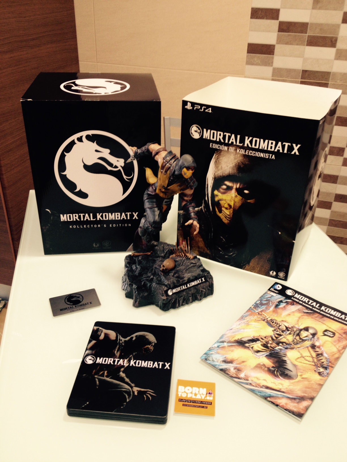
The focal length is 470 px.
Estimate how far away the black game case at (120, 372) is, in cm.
70.3
